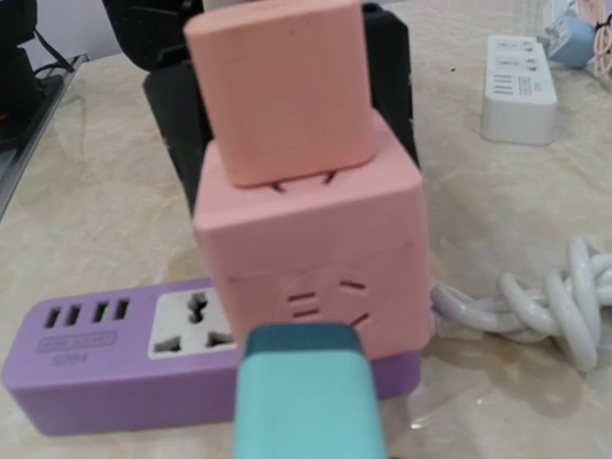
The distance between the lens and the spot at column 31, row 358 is 17.0 centimetres.
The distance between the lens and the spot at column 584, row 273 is 15.5 centimetres.
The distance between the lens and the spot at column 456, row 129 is 33.9 centimetres.
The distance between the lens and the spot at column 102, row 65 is 59.9 centimetres.
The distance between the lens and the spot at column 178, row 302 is 18.7 centimetres.
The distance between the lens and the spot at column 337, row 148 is 12.2 centimetres.
